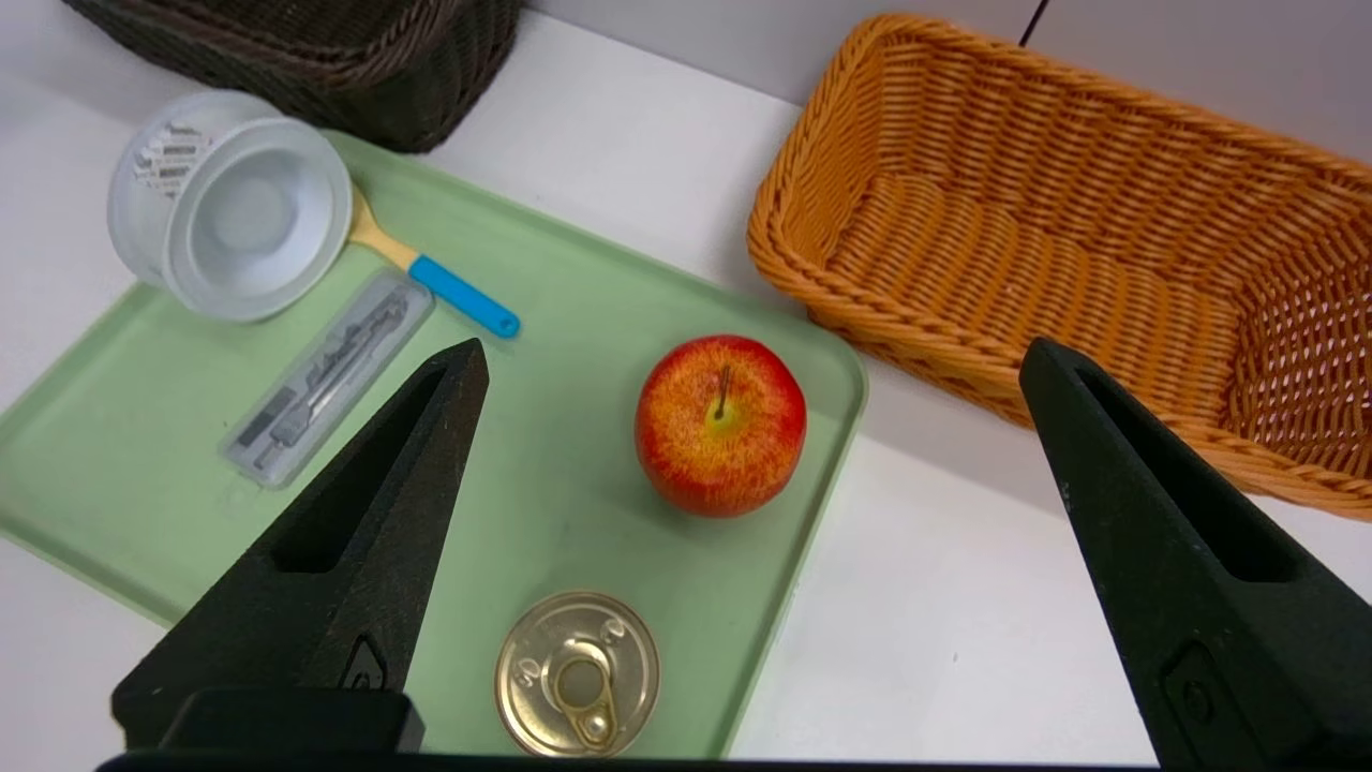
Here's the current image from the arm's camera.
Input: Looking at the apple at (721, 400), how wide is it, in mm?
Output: Approx. 73 millimeters.
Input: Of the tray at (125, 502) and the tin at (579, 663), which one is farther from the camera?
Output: The tray.
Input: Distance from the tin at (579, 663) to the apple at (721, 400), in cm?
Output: Approx. 12.1 centimeters.
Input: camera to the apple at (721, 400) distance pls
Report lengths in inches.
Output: Approx. 11.6 inches.
